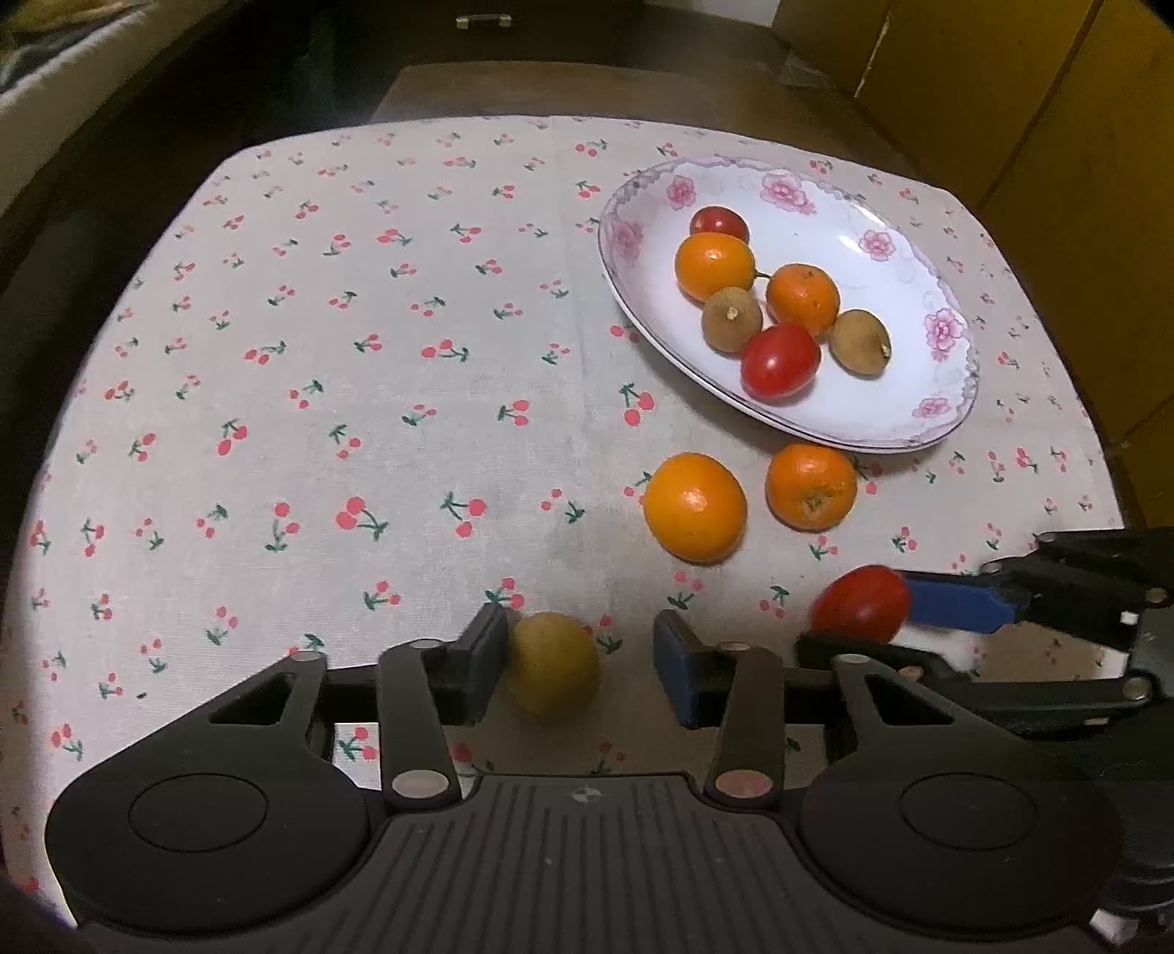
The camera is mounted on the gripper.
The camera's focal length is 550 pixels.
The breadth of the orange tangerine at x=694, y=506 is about 3.4 cm.
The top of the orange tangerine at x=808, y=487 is 2.9 cm above the work surface.
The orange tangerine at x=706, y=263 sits 21.1 cm from the camera.
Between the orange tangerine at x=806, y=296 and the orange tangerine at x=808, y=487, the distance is 8.9 cm.
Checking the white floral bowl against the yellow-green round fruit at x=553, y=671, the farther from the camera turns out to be the white floral bowl.
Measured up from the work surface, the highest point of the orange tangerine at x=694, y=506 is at 2.8 cm.
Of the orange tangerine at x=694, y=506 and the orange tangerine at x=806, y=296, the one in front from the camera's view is the orange tangerine at x=694, y=506.
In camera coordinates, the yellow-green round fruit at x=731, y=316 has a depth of 20.2 cm.
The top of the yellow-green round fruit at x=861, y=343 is 3.3 cm above the work surface.
